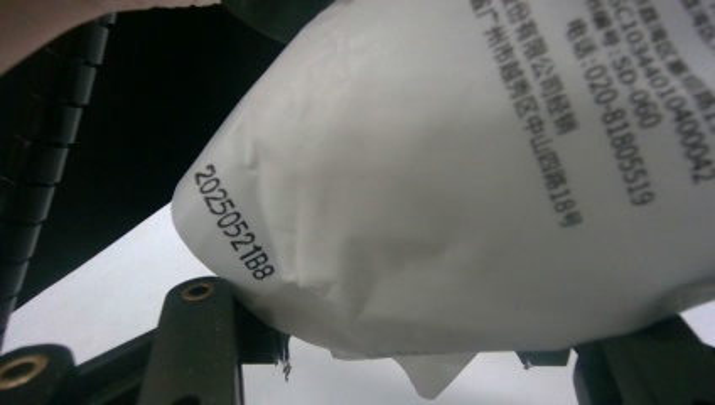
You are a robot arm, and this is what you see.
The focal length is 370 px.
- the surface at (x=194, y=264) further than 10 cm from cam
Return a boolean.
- True
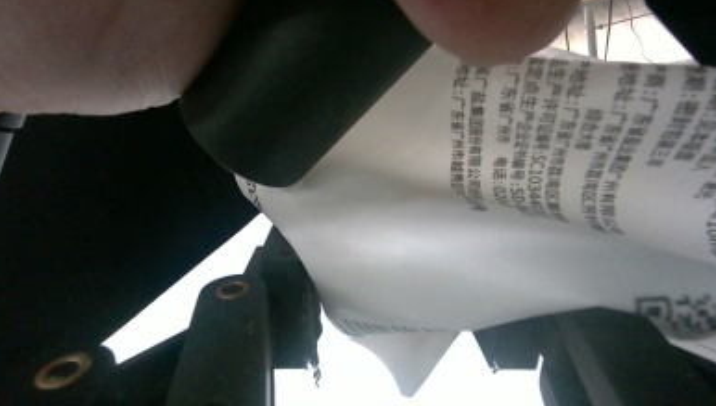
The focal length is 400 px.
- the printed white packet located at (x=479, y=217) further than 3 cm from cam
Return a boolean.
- True
